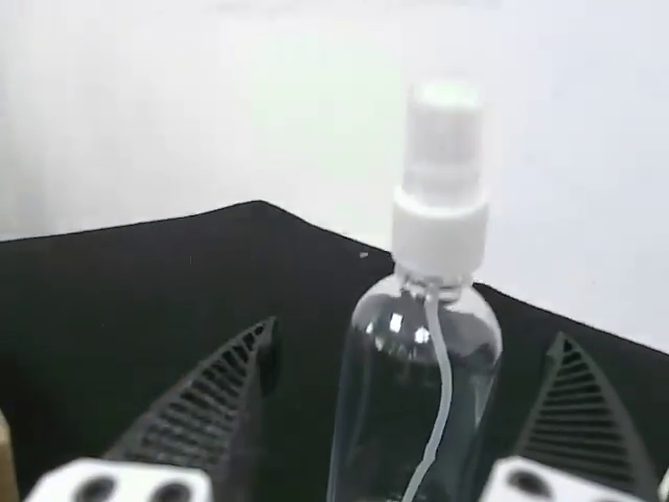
> Tell me the distance from the camera to the spot at (615, 227). Report lengths in inches.
13.2 inches
> Determine whether the spot at (375, 382) or the spot at (37, 416) is closer to the camera.
the spot at (375, 382)
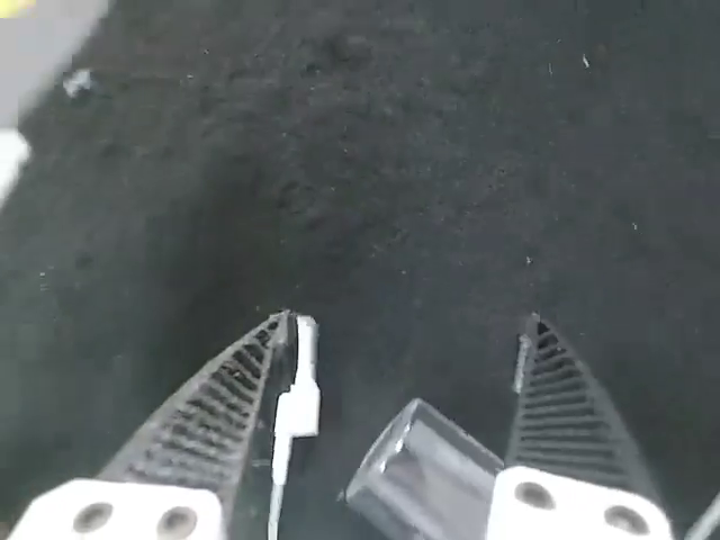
> Tell me the distance from the camera to the spot at (51, 89). Report lengths in inches.
9.1 inches
